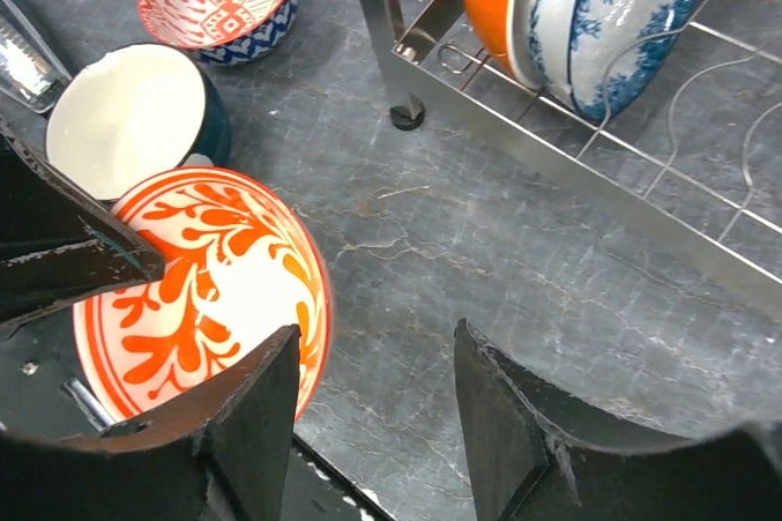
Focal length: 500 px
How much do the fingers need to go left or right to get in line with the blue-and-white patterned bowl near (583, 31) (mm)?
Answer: Right: 89 mm.
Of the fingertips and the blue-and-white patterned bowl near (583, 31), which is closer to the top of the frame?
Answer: The blue-and-white patterned bowl near (583, 31).
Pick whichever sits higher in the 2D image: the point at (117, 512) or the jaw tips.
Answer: The jaw tips.
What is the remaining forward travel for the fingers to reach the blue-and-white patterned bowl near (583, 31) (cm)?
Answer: 13.8 cm.
